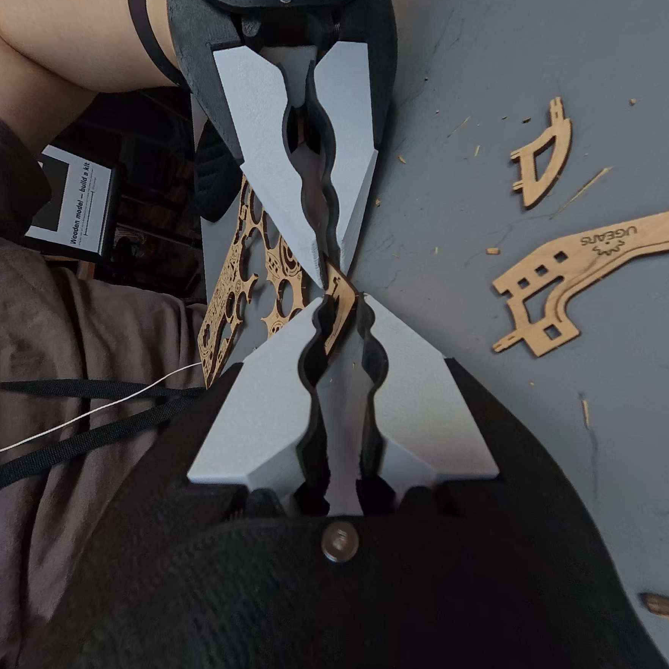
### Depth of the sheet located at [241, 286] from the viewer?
0.242m.

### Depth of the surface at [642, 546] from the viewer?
0.072m.

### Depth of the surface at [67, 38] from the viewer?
0.247m.

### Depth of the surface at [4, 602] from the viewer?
0.211m.

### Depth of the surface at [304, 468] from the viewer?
0.074m.

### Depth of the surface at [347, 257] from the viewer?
0.152m.

